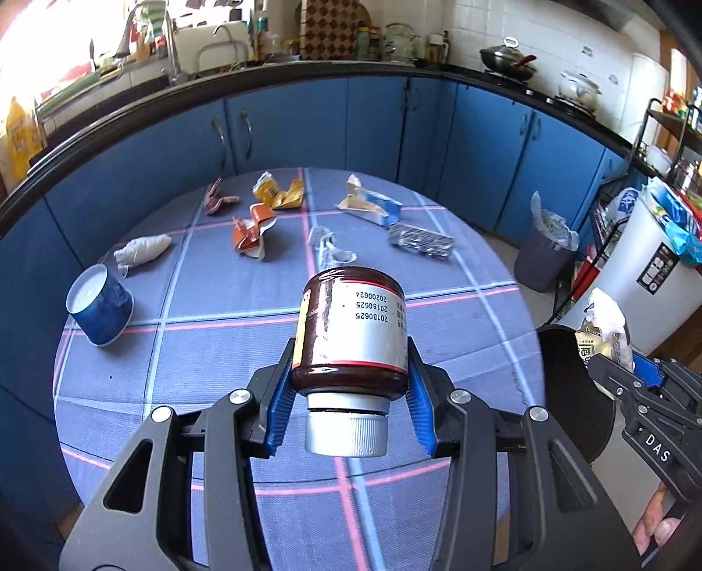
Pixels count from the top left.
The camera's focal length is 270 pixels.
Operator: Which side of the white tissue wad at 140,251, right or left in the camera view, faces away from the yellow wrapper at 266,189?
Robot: left
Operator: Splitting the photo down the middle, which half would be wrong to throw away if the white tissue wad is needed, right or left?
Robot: left
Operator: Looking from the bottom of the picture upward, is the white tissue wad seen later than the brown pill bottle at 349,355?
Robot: yes
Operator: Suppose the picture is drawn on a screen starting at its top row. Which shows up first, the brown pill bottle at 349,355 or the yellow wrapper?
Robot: the yellow wrapper
